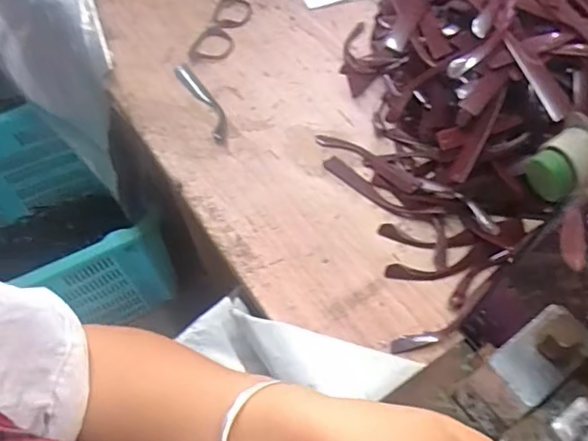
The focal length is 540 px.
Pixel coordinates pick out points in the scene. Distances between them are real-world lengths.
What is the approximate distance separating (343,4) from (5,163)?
3.215ft

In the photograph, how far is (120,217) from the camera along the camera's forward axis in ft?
4.991

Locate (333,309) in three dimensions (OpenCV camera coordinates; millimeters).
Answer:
(38, 82, 492)

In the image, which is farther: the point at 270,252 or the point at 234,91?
the point at 234,91

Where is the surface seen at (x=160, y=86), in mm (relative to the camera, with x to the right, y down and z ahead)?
(-164, -165, 697)

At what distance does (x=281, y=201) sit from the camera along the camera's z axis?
0.571 m

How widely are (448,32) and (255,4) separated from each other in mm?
347

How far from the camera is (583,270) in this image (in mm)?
339

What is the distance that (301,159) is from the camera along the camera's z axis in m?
0.603

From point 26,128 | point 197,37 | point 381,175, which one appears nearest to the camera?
point 381,175

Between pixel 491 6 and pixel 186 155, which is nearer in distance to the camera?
pixel 491 6

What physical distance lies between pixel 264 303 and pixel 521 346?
0.278 metres

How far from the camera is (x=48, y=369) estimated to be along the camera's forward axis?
312 mm

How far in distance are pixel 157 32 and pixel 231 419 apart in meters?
0.643

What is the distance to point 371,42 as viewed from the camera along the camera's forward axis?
0.702m

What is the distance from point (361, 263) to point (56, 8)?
587mm

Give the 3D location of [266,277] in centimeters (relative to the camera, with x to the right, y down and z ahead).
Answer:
(-2.4, 5.6, 51.6)

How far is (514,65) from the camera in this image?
45.8 centimetres

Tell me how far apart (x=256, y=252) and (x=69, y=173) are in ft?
3.395

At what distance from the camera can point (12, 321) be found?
0.974 feet

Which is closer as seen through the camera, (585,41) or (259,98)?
(585,41)

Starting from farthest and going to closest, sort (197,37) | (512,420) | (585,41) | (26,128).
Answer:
(26,128) → (197,37) → (585,41) → (512,420)

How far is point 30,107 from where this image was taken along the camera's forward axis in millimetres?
1269
